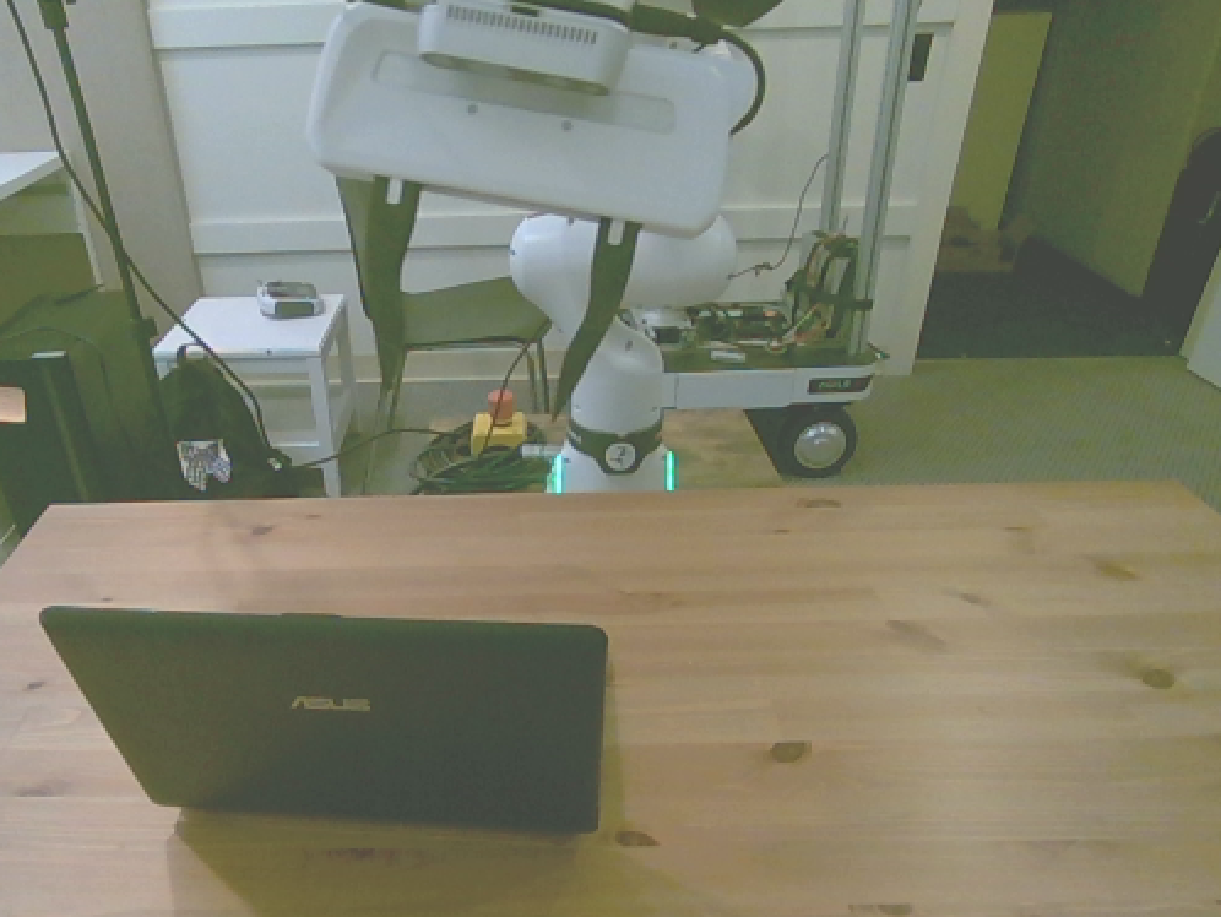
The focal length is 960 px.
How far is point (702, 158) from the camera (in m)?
0.43
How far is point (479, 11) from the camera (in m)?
0.43
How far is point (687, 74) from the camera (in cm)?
42.4
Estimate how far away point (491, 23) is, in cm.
42.8
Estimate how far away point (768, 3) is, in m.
0.50
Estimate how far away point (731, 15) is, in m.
0.51
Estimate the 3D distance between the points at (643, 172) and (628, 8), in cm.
6.8
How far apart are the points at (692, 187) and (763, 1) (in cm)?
14.7
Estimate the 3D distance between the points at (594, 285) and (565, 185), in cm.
4.7
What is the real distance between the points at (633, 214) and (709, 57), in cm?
7.2
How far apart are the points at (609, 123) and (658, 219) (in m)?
0.05
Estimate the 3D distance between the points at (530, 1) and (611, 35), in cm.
4.1
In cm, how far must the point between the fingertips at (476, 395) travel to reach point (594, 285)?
7.8
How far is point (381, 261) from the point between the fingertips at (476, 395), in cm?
7.9
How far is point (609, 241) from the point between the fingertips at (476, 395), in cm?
9.6
